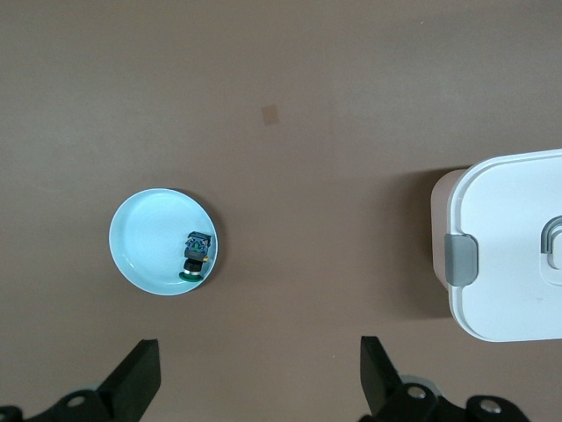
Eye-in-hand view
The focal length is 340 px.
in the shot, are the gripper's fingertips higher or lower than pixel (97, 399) higher
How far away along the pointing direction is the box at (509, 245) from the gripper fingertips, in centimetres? 24.2
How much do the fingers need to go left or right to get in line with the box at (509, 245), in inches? 11.0 right
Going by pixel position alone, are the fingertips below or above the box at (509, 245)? below
